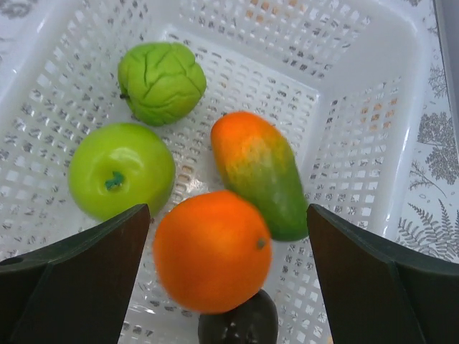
The side-to-side move that centers the gripper on the white basket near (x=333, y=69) is ten centimetres to the right.
The side-to-side move that centers the gripper on the green apple near (x=122, y=168) is seven centimetres to the left.
The side-to-side move that centers the gripper on the bumpy green fruit is five centimetres to the left.
Depth-wise, along the approach, the white basket lies in front of the fingers by eighteen centimetres.
Looking through the camera, the bumpy green fruit is about twenty-one centimetres away.
Depth-wise, along the approach, the green apple near (x=122, y=168) lies in front of the fingers by four centimetres.
